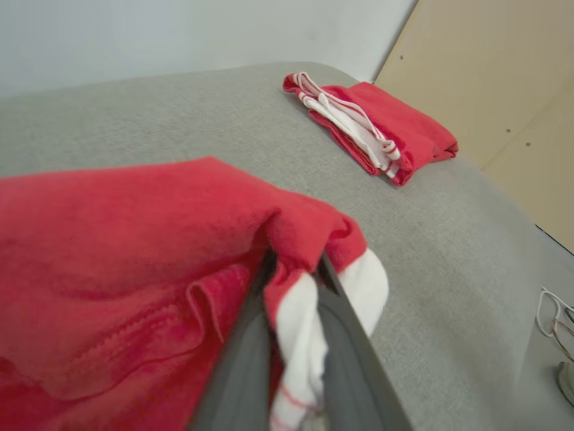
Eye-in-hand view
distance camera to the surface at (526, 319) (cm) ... 24
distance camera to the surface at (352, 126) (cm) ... 31
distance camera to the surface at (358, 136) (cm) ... 31
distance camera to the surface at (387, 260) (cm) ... 24
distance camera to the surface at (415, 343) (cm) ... 20
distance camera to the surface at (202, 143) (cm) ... 27
